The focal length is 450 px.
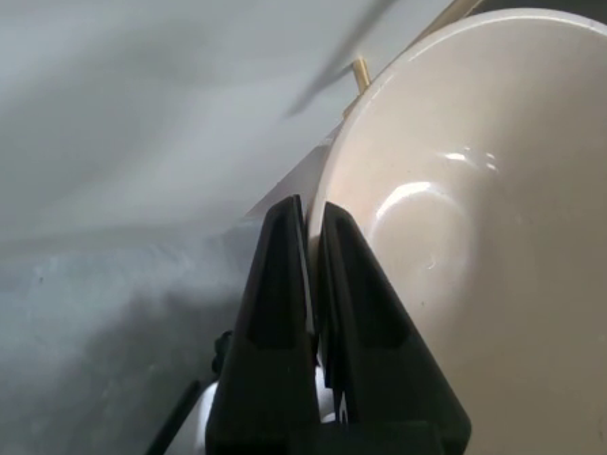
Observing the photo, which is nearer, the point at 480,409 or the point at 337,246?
the point at 337,246

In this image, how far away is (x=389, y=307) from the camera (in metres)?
0.089

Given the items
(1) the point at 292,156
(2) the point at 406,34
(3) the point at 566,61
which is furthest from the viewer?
(1) the point at 292,156

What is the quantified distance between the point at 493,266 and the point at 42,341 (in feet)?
2.271

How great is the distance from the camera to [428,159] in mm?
167

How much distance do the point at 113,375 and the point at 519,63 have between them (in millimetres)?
721

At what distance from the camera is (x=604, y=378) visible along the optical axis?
0.157 meters

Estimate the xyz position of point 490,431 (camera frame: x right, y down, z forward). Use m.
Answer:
(0.064, 0.070, 0.154)

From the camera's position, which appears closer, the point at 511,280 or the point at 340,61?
the point at 511,280

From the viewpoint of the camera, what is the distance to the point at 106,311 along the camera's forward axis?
27.85 inches

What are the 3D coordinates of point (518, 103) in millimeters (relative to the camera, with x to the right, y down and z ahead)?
(72, -42, 155)

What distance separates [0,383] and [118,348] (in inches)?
6.68

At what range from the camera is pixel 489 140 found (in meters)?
0.167

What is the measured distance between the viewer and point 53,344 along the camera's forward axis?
26.03 inches

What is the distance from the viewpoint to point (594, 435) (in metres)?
0.148

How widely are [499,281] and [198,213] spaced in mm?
462

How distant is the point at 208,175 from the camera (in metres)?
0.446

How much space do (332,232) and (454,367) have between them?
0.095 m

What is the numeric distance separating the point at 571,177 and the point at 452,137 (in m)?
0.045

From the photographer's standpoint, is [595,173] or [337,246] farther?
[595,173]

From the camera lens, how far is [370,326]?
0.280ft

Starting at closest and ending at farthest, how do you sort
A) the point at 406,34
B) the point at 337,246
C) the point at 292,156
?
the point at 337,246
the point at 406,34
the point at 292,156

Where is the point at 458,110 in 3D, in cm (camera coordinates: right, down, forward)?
(5.2, -3.9, 15.4)
